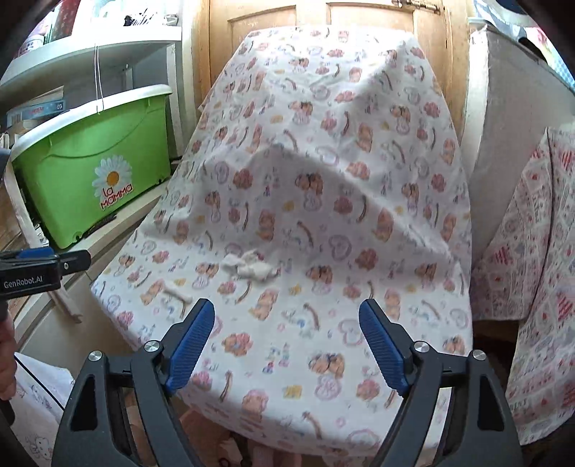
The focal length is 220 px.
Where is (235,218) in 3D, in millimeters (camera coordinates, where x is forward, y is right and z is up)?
(333, -80, 37)

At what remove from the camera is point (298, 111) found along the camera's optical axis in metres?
0.278

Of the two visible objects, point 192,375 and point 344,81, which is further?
point 344,81

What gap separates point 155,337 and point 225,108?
0.415 m

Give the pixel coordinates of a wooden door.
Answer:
[323,21]

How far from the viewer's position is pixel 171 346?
7.0 cm

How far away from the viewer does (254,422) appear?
0.170 m

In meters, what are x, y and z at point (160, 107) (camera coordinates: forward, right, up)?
(0.415, -0.322, 0.342)

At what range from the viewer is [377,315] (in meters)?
0.094

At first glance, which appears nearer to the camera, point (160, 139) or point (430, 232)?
point (430, 232)

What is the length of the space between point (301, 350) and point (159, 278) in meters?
0.231

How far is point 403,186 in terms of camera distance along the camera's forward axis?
28.3cm

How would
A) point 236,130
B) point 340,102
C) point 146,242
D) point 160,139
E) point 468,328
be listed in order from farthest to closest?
point 160,139 → point 146,242 → point 236,130 → point 340,102 → point 468,328

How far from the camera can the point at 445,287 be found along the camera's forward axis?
0.267 meters

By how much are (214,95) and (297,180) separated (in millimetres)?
313

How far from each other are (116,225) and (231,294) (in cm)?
33.5

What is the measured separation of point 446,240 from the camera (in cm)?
31.3

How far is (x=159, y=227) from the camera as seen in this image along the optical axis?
357 millimetres
